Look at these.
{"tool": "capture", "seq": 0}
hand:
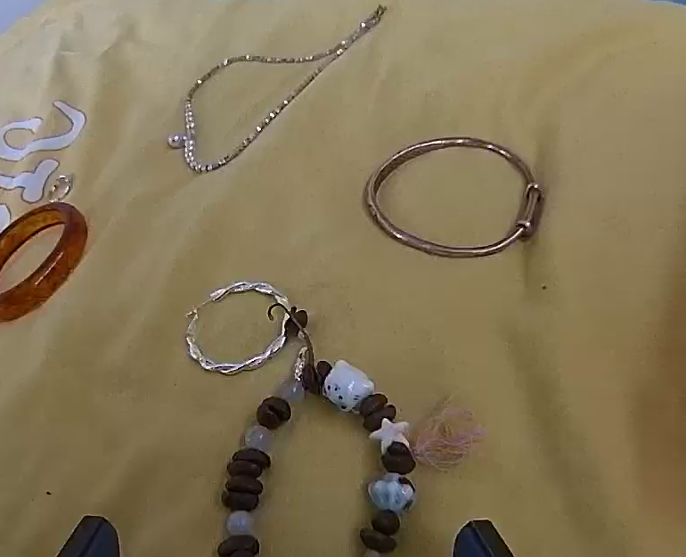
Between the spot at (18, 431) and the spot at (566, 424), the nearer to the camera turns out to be the spot at (566, 424).
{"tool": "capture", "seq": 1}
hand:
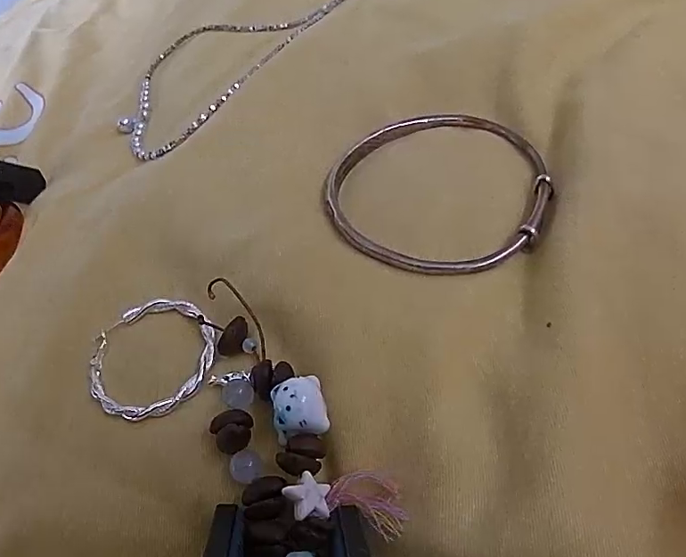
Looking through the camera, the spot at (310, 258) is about 15.5 cm away.
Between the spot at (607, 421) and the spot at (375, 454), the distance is 5.0 cm.
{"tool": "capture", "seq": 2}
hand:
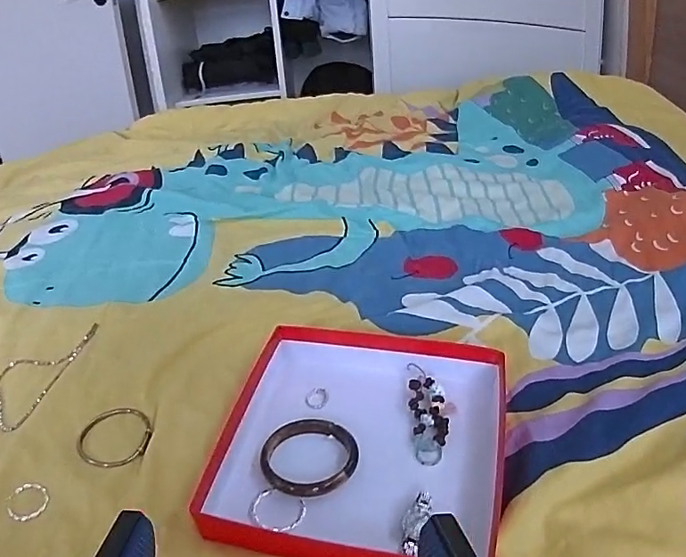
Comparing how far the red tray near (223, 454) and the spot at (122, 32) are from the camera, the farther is the spot at (122, 32).
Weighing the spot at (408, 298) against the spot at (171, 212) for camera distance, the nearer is the spot at (408, 298).
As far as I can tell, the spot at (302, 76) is 199.5 cm from the camera.
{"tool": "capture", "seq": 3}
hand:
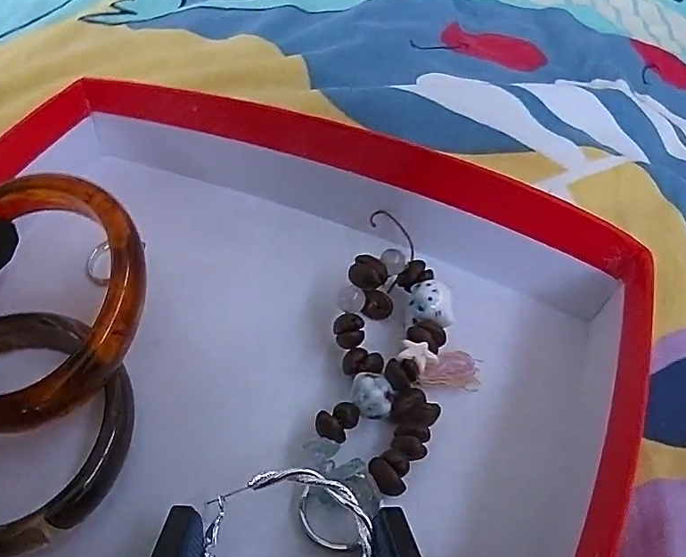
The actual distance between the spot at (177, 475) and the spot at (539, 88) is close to 21.3 cm.
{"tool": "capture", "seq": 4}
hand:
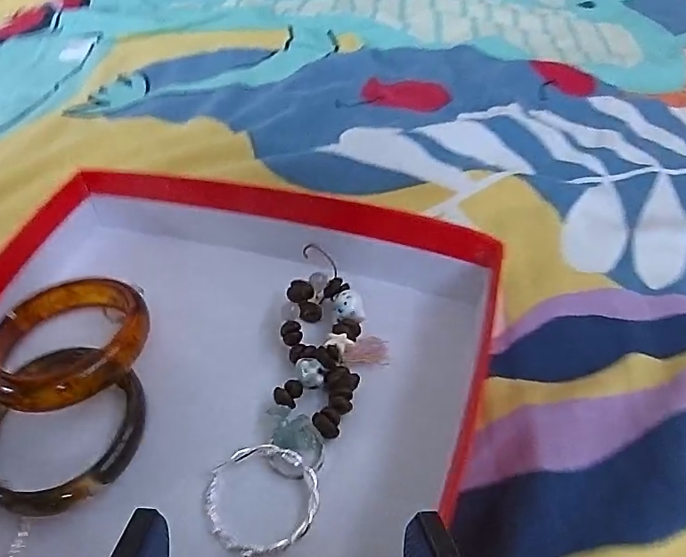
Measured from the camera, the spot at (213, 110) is 35.3 cm away.
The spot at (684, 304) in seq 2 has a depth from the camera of 52.1 cm.
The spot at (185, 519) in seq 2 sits 36.0 cm from the camera.
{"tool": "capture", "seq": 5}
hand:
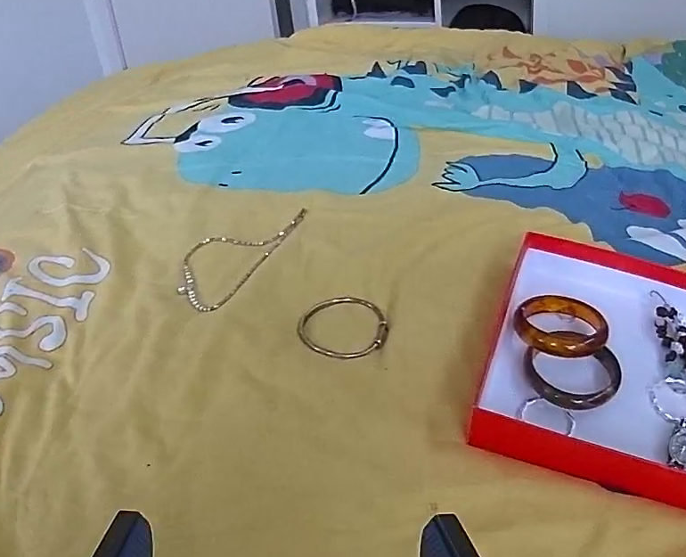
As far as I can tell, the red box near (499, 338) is 37.7 cm from the camera.
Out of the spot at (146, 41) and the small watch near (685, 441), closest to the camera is the small watch near (685, 441).
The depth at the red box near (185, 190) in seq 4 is 24.1 cm.
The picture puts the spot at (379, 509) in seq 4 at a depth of 16.7 cm.
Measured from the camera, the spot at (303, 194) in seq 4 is 22.6 cm away.
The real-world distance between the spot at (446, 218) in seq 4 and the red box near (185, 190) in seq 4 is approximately 12.3 cm.
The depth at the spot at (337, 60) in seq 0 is 29.4 cm.
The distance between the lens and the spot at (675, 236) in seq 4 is 25.8 cm.
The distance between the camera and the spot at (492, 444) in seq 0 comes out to 14.3 cm.
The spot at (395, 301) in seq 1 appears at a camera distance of 13.8 cm.
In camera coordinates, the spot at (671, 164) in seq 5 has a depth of 63.6 cm.
